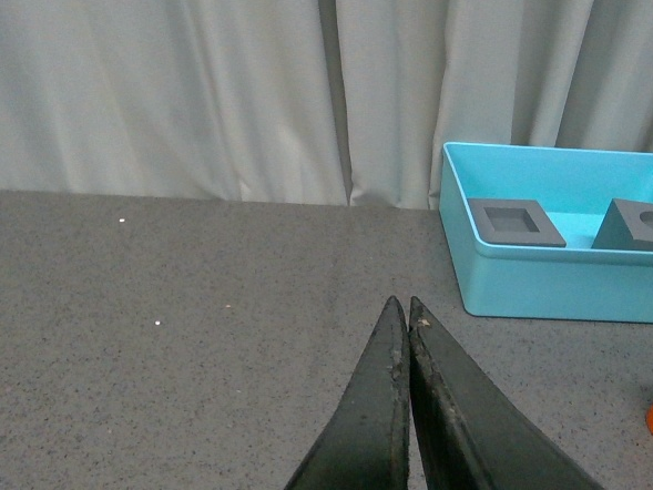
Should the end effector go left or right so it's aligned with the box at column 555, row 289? Right.
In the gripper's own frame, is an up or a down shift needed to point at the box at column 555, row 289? Down.
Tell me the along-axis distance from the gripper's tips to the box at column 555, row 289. 11.0in.
